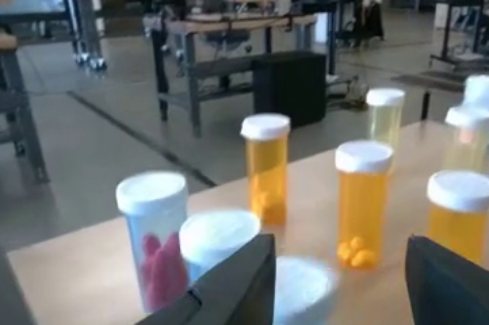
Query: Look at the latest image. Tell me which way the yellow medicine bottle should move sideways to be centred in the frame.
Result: left
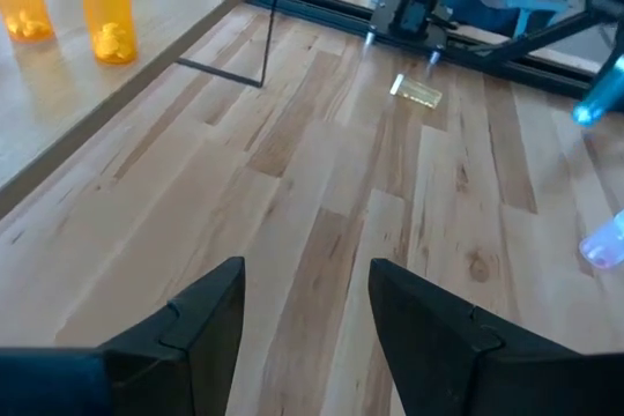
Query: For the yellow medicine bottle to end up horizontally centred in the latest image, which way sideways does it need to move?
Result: right
